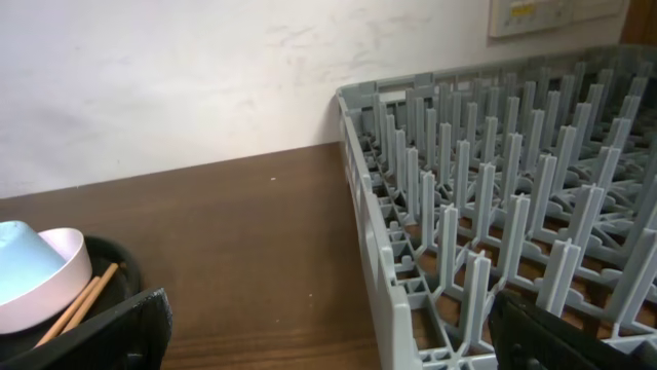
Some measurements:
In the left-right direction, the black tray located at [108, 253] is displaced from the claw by 26.6 cm to the left.
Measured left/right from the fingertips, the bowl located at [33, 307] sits 28.4 cm to the left.
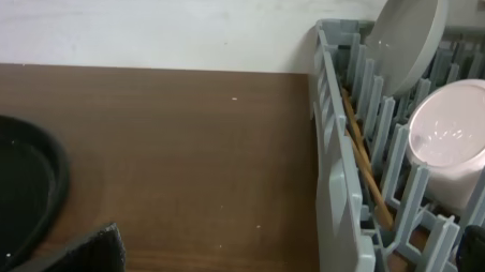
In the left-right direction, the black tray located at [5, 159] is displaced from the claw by 30.7 cm to the left.
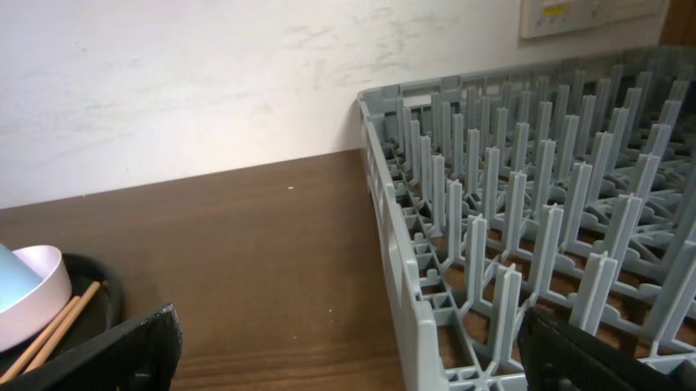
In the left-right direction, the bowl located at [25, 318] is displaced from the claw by 28.8 cm to the left.
